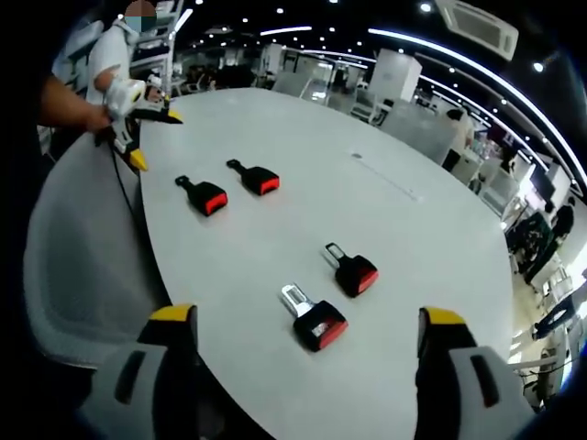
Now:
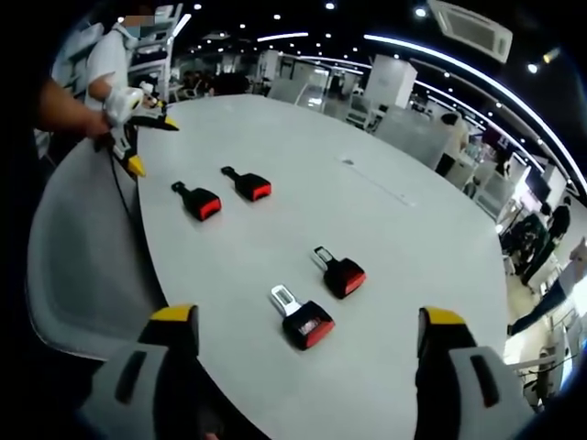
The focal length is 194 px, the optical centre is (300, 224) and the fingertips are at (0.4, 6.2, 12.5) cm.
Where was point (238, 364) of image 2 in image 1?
[246, 367]
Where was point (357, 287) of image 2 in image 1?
[369, 285]
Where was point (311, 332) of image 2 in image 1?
[324, 333]
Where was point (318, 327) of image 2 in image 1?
[332, 328]
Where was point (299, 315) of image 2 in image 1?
[311, 316]
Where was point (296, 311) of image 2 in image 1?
[308, 311]
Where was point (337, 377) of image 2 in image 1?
[349, 378]
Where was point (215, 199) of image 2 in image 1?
[221, 193]
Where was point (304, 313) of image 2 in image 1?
[317, 314]
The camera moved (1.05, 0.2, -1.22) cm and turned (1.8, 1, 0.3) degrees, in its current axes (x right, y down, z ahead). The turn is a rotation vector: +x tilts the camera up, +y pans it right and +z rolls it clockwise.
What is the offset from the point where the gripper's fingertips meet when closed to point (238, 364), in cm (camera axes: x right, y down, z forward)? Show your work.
In image 1: (246, 367)
Lens distortion: large, but it mostly cancels out here
Corrected for the turn = (246, 367) rotated by (-1.8, -1, -0.3) degrees = (242, 378)
Parallax in y = 378 - 364 = 14 px
Pixels from centre = 378 - 224 = 154 px
Depth = (focal length × move down - pixels from centre × move ahead) / parallax = (194 × 0.2 - 154 × (-1.22)) / 14 = (38.8 - (-187.88)) / 14 = 226.68 / 14 = 16.2 cm
Right of the camera ≈ -6.7 cm
Down from the camera ≈ 15.2 cm
Offset = (right, down, depth) - fingertips = (-6.7, 15.2, 16.2) - (0.4, 6.2, 12.5) = (-7.1, 9.0, 3.7) cm
Would closing now pinch that exact spot? no
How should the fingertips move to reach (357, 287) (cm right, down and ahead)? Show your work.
In image 1: (369, 285)
Lens distortion: small
Corrected for the turn = (369, 285) rotated by (-1.8, -1, -0.3) degrees = (366, 291)
Parallax in x = 366 - 357 = 9 px, too small to triangulate
Depth by eye ≈ 26.8 cm
Right of the camera ≈ 8.5 cm
Down from the camera ≈ 9.3 cm
Offset = (right, down, depth) - fingertips = (8.5, 9.3, 26.8) - (0.4, 6.2, 12.5) = (8.1, 3.1, 14.3) cm
Would closing now pinch that exact spot? no
